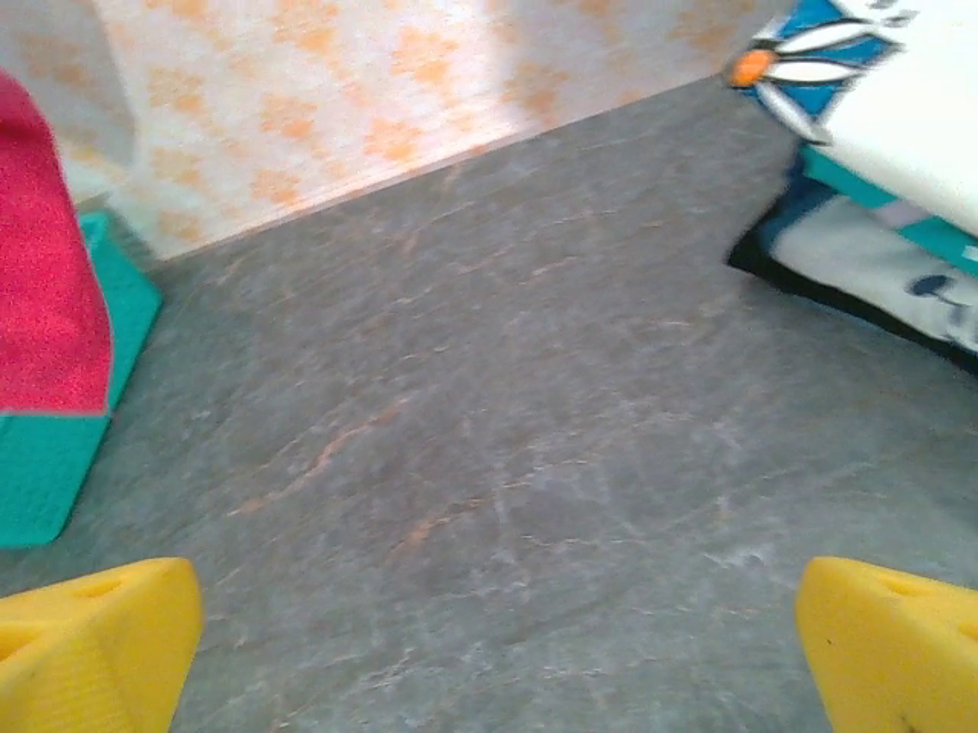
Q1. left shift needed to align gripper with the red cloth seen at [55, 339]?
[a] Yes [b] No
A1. a

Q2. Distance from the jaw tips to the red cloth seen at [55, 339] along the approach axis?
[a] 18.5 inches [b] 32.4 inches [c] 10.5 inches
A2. c

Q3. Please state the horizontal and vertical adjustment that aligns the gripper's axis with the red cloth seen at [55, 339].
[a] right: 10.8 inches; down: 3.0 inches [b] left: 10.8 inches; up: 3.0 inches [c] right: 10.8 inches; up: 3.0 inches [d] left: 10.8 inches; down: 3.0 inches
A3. d

